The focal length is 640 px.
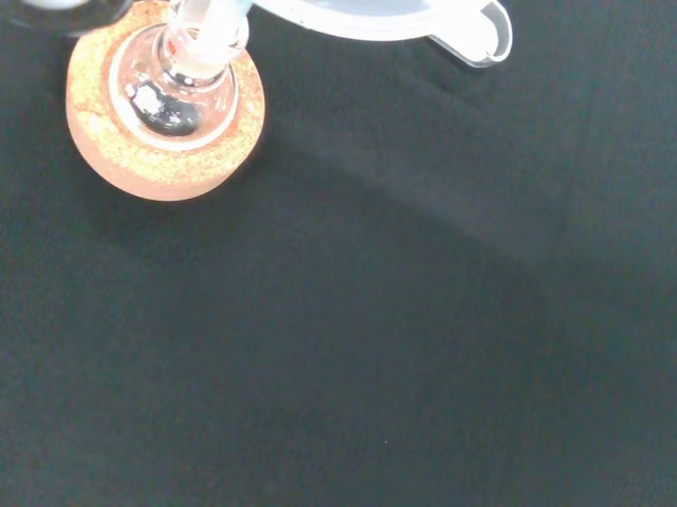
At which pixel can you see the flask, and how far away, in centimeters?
(168, 91), 24.5 centimeters

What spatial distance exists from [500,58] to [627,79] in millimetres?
105

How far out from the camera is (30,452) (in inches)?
9.84

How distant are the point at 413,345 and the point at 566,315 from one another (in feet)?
0.332

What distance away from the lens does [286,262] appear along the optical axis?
0.995 feet

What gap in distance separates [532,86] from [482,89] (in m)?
0.036

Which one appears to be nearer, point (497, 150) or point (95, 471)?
point (95, 471)

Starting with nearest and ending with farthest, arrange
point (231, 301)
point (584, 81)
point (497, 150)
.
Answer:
point (231, 301), point (497, 150), point (584, 81)

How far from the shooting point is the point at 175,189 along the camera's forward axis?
269mm

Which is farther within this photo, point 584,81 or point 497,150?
point 584,81

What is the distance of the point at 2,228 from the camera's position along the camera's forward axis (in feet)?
0.844

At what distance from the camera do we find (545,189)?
374 mm

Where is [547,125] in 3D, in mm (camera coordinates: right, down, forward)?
(121, -76, 382)

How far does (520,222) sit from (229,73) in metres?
0.187

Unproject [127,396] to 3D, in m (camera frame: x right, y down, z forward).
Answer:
(-0.088, 0.059, 0.267)

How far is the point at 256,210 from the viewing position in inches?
11.85

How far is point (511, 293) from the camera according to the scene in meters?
0.354

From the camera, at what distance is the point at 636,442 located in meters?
0.374
